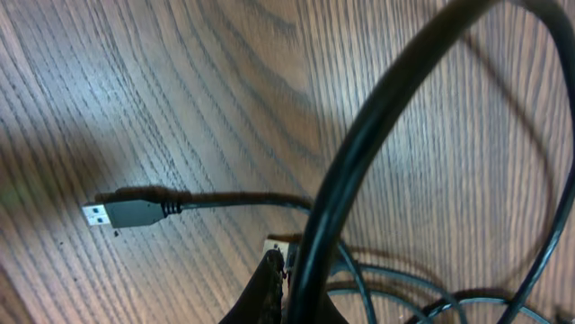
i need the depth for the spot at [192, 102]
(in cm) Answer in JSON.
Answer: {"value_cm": 13.8}
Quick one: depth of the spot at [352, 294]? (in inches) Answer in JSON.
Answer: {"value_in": 6.6}
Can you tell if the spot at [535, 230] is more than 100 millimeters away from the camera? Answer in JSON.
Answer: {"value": true}
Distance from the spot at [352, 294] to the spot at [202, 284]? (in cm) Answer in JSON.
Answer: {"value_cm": 8.6}
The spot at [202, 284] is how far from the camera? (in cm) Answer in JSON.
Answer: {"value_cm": 16.5}
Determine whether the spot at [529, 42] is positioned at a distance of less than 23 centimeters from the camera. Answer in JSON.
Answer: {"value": true}
